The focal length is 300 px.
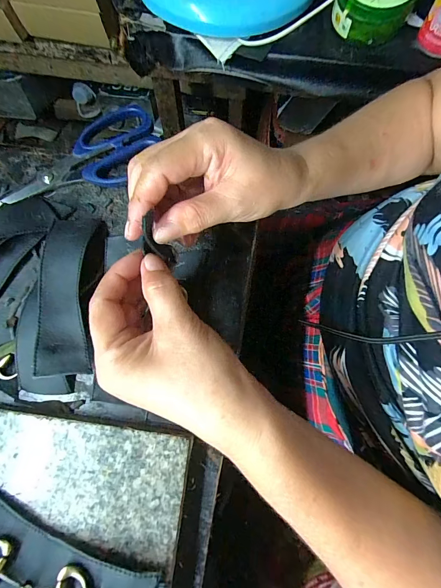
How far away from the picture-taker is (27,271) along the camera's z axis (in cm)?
26.3

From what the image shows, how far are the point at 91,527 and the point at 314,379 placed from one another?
0.24m

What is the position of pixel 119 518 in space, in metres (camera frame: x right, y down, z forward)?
(-0.067, 0.146, 0.209)

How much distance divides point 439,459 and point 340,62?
1.622ft

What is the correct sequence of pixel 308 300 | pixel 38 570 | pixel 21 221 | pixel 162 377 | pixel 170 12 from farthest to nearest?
pixel 170 12, pixel 308 300, pixel 21 221, pixel 38 570, pixel 162 377

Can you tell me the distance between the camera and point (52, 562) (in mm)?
199

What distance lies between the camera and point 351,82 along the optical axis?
1.416 ft

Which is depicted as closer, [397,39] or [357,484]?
[357,484]

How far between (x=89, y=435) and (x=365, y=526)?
0.18m

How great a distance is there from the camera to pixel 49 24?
61.9 centimetres

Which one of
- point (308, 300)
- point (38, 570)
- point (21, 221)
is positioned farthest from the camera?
point (308, 300)

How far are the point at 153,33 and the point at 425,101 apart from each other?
1.370 feet

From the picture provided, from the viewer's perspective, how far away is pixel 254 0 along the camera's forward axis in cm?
39.1

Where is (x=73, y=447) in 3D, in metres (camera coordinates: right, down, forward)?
(-0.104, 0.106, 0.219)

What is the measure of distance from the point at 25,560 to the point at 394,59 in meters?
0.65

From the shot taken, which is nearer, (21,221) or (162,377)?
(162,377)

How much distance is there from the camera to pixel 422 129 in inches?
10.37

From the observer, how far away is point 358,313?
27.8 centimetres

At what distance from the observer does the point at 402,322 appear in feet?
0.81

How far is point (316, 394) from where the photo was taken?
340 millimetres

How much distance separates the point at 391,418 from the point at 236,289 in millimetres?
163

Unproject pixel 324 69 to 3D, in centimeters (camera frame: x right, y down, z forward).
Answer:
(15.3, -33.5, 43.0)
